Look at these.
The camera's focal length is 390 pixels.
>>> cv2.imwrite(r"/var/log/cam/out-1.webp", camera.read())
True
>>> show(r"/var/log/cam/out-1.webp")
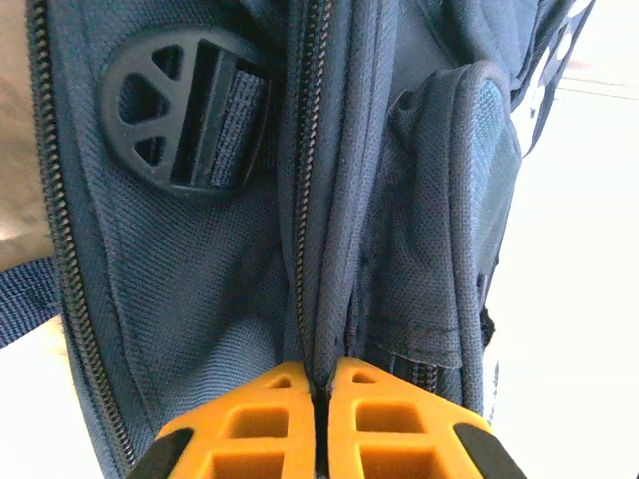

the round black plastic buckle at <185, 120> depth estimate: 8.0 cm
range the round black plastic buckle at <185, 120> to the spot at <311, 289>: 4.4 cm
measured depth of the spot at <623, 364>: 61.1 cm
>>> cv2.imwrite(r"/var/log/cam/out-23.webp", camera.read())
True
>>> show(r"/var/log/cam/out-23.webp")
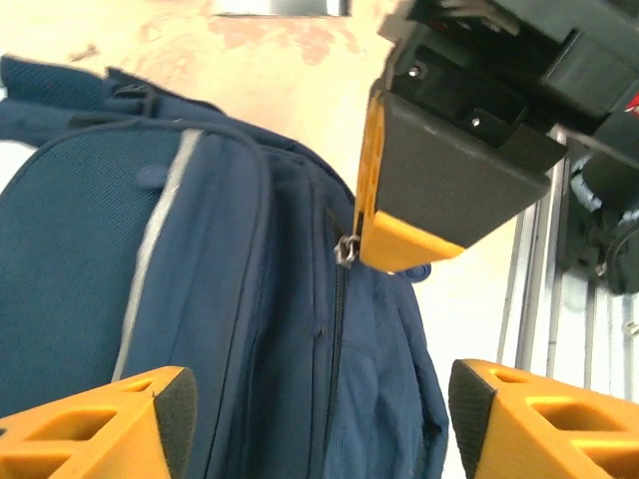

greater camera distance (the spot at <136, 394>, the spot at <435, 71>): the spot at <435, 71>
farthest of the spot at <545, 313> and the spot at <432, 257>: the spot at <545, 313>
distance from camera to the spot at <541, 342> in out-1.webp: 67.0 cm
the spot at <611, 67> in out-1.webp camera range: 72.4 cm
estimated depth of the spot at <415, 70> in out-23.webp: 10.4 cm
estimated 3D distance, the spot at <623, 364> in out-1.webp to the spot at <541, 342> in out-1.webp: 11.6 cm
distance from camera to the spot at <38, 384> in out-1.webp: 11.9 cm
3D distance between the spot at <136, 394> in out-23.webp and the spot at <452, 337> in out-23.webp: 26.3 cm
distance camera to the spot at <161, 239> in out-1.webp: 8.8 cm
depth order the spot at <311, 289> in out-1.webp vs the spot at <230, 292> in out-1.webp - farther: the spot at <230, 292> in out-1.webp
